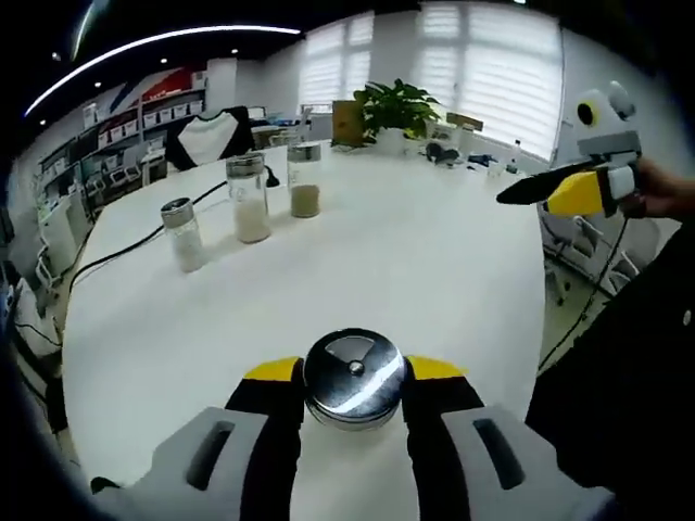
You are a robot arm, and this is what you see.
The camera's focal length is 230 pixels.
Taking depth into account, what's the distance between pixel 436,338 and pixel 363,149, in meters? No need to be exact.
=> 1.03 m.
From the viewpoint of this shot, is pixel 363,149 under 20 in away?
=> No.
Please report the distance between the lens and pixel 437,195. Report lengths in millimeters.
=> 526 mm.
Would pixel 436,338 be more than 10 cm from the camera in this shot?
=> Yes.
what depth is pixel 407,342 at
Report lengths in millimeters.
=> 192 mm.
